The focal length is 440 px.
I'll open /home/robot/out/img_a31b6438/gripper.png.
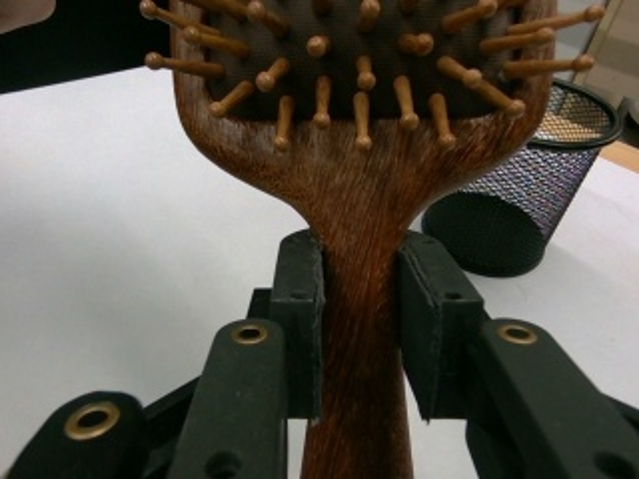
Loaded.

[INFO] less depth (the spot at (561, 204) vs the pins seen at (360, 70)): pins seen at (360, 70)
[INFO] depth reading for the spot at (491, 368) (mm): 63
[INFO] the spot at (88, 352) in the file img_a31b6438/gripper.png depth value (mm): 219
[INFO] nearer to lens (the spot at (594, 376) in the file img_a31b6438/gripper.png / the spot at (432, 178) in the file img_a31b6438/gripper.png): spot at (432, 178) in the file img_a31b6438/gripper.png
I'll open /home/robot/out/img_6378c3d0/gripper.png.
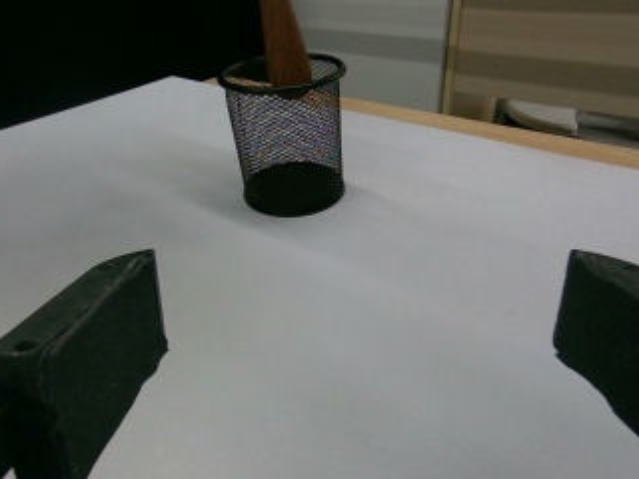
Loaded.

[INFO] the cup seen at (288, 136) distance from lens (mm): 293
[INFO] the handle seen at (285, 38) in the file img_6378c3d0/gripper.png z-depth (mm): 305
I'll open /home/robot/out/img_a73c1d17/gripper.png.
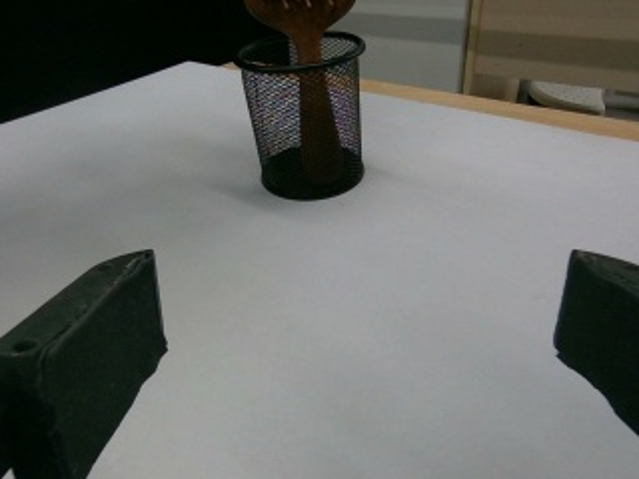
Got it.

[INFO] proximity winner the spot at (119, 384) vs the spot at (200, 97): spot at (119, 384)
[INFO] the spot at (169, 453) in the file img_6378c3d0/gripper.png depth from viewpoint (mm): 181
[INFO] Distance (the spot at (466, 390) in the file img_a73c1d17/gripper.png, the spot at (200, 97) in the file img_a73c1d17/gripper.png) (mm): 474
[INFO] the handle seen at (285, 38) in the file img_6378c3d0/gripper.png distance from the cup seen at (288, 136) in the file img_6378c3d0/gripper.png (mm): 73
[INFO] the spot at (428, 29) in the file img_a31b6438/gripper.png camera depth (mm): 83
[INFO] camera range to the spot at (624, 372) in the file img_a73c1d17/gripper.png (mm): 77
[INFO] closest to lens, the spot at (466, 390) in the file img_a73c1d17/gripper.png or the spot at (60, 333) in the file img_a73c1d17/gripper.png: spot at (60, 333) in the file img_a73c1d17/gripper.png
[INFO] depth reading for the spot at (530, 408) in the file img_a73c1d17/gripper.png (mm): 178
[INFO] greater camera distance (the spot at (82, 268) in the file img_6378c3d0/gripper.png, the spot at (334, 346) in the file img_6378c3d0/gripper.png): spot at (82, 268) in the file img_6378c3d0/gripper.png
